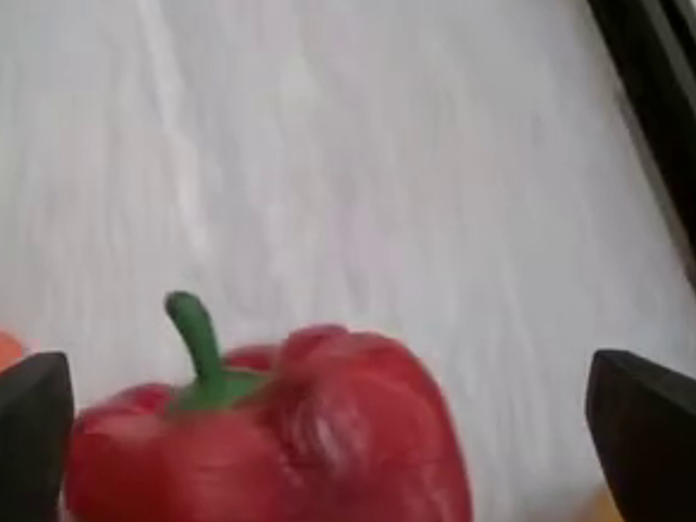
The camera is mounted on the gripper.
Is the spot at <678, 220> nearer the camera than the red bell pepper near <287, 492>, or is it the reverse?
The red bell pepper near <287, 492>

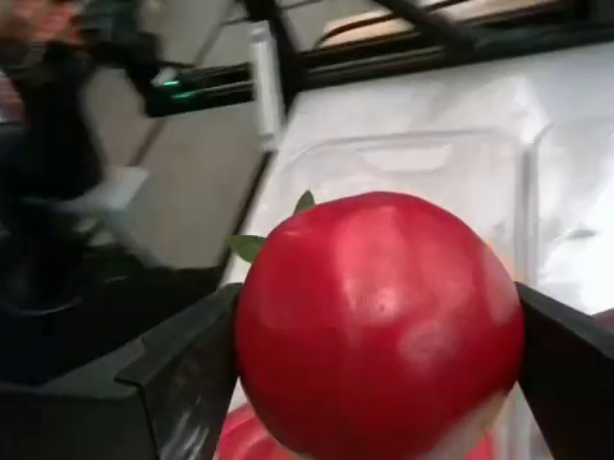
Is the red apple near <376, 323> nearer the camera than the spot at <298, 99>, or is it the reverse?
The red apple near <376, 323>

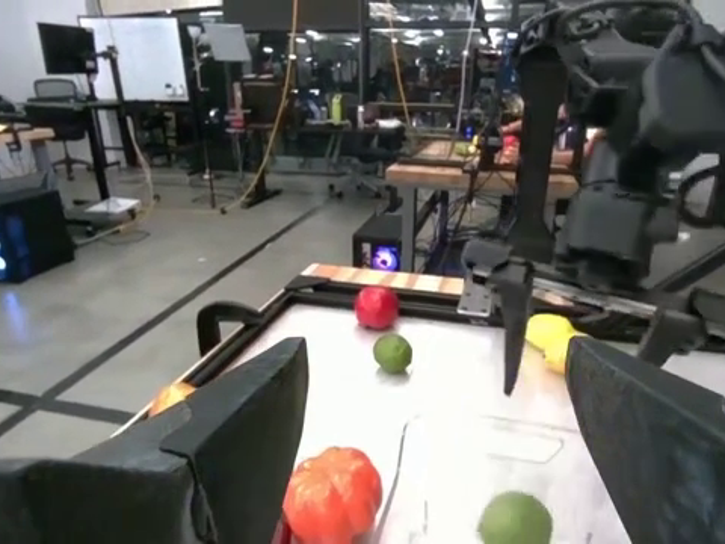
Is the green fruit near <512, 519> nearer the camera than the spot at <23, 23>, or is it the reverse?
The green fruit near <512, 519>

